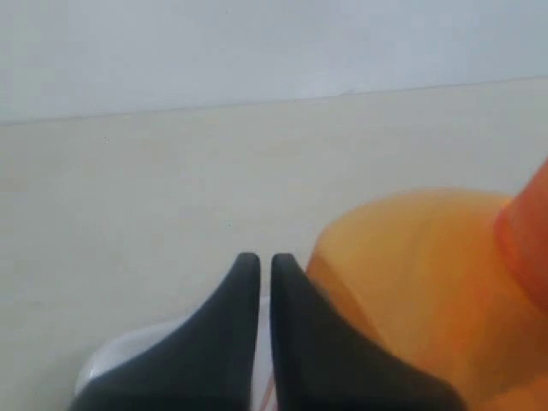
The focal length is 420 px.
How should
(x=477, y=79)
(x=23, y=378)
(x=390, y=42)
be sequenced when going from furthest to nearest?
1. (x=477, y=79)
2. (x=390, y=42)
3. (x=23, y=378)

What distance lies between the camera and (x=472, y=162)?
1.599 ft

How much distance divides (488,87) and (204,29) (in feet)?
1.444

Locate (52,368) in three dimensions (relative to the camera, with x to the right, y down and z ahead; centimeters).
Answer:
(-13.9, 11.5, 27.0)

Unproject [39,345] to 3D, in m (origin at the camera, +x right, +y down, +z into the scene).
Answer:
(-0.153, 0.105, 0.280)

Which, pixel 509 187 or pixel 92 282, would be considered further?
pixel 509 187

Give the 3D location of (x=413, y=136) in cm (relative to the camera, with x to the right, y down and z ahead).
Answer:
(17.3, -6.1, 51.7)

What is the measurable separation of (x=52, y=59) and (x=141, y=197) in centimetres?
16.4

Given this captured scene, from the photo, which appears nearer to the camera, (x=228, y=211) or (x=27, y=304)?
(x=27, y=304)

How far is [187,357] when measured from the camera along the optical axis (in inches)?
2.52

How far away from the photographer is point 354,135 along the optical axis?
0.507 meters

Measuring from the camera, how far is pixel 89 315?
299 mm

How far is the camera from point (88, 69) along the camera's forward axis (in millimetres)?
433

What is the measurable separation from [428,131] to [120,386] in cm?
53.0

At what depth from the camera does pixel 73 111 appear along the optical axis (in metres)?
0.460

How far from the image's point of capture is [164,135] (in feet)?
1.533

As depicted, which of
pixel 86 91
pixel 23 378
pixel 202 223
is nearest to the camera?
pixel 23 378

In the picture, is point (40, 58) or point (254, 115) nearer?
point (40, 58)

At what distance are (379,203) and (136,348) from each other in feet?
0.794

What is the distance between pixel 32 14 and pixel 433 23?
17.81 inches

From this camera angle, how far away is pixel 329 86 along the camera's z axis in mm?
556

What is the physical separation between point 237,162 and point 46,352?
0.794 ft

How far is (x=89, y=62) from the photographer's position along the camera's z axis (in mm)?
428
